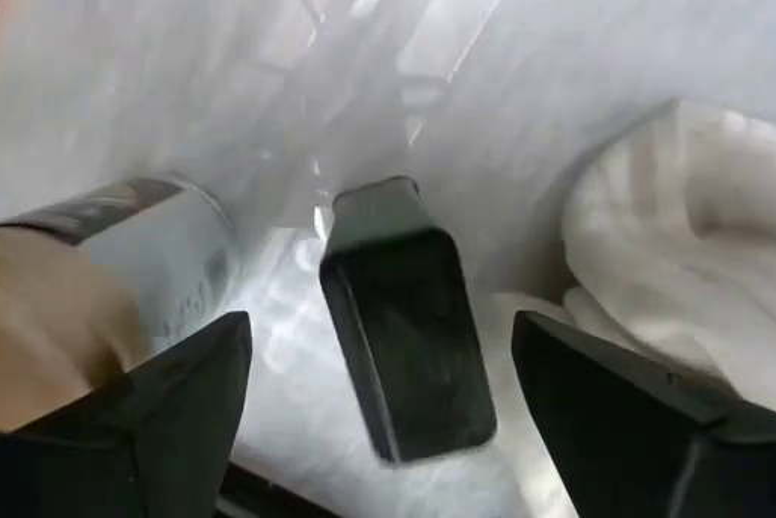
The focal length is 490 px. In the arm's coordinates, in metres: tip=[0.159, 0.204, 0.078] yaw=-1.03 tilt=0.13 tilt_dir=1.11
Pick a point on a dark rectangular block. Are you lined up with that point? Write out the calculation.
Dark rectangular block: at (408, 337)
Going straight down, the gripper lands at: (388, 329)
Error right in the image ≈ 0.004 m
Error up in the image ≈ -0.001 m
Image right, in the arm's axes = (cos(yaw), sin(yaw)) = (cos(-1.03), sin(-1.03)) = (0.515, -0.857)
Image up, in the arm's axes = (-sin(yaw), cos(yaw)) = (0.857, 0.515)
Move = error right × image right + error up × image up = 0.004 × (0.515, -0.857) + (-0.001) × (0.857, 0.515) = (0.001, -0.004) m
Target = tip + move = (0.159, 0.204) + (0.001, -0.004) = (0.160, 0.200) m
Distance to move = √(0.001² + (-0.004)²) = 0.004 m
Lined up (within 0.02 m)? 0.004 < 0.02, so yes
